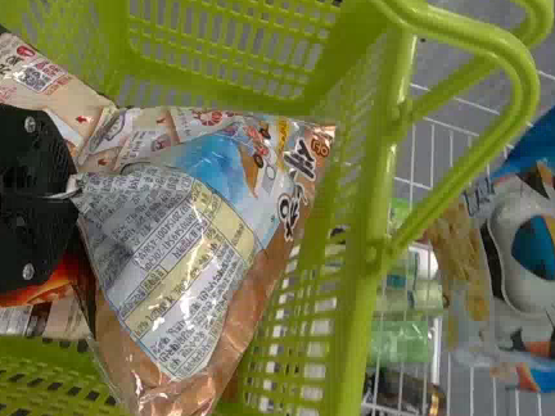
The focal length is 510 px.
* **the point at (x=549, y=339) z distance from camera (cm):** 40.7
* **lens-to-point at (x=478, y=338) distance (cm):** 45.9
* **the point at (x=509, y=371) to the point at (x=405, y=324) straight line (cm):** 27.1
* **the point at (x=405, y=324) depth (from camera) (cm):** 74.8
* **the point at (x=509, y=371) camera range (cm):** 47.9
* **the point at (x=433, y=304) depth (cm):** 77.3
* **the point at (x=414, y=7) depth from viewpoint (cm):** 15.2
